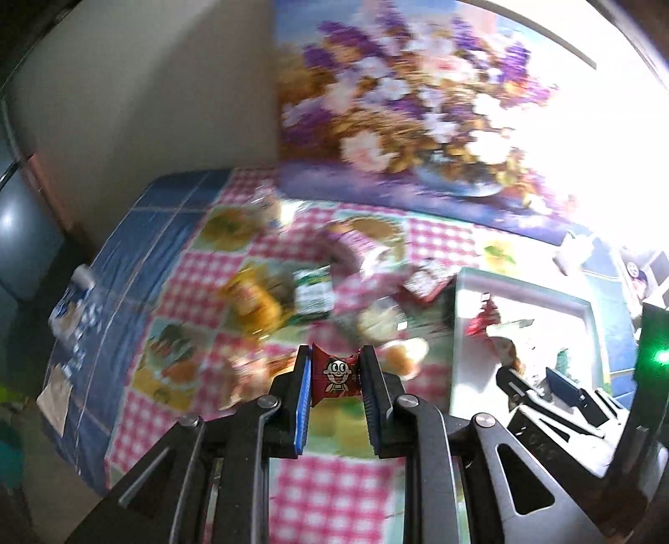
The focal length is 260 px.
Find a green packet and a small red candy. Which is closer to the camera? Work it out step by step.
Green packet: at (312, 295), depth ≈ 31.3 cm
Small red candy: at (335, 373), depth ≈ 11.0 cm
Compare the depths: 11.0 < 31.3
Closer to the camera: small red candy
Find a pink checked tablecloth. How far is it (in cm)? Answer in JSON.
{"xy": [326, 494], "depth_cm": 20.7}
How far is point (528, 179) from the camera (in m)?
0.323
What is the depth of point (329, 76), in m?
0.292
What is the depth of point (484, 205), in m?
0.381
